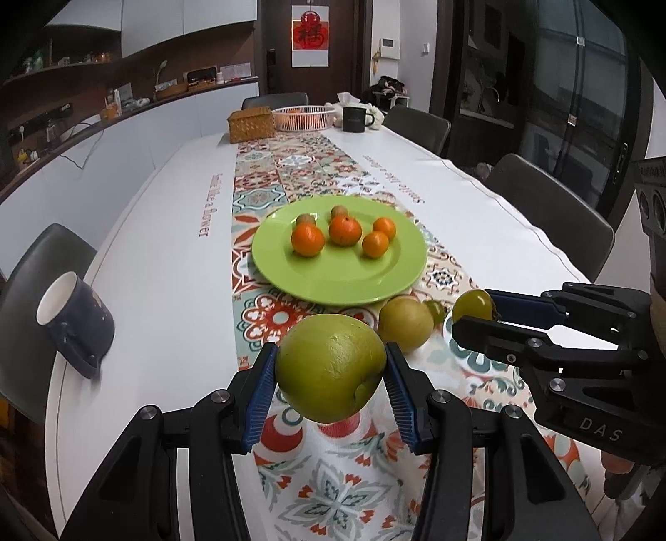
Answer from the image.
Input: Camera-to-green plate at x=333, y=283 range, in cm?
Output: 27.4 cm from the camera.
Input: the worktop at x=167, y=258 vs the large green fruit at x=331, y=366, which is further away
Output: The worktop is the more distant one.
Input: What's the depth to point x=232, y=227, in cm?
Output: 36.7 cm or so.
